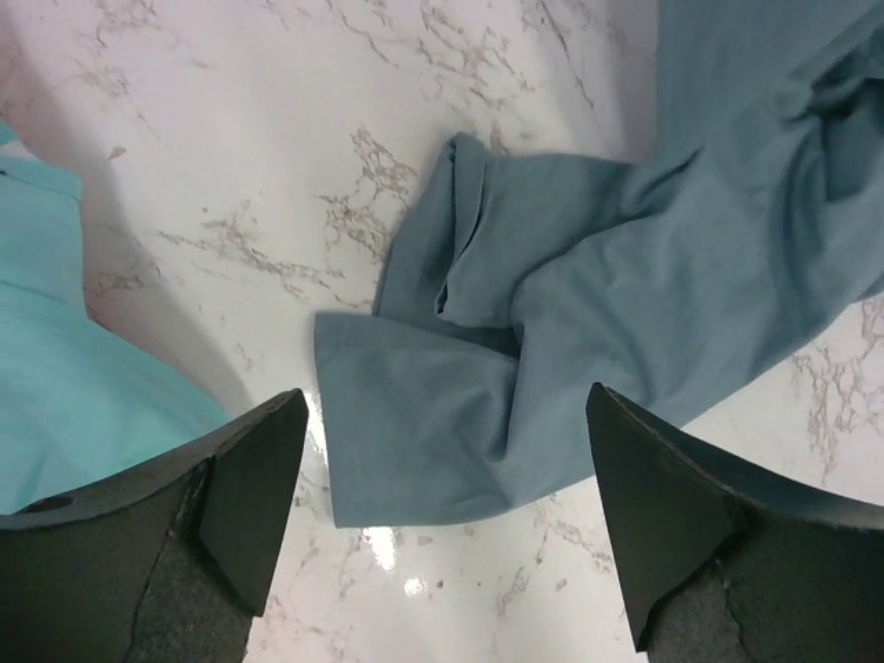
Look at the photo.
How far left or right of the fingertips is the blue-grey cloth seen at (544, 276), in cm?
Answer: right: 6.4 centimeters
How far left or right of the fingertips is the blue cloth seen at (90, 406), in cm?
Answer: left: 17.0 centimeters
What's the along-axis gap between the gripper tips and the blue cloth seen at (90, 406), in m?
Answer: 0.056 meters
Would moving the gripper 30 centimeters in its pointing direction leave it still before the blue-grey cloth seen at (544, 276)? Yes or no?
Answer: no
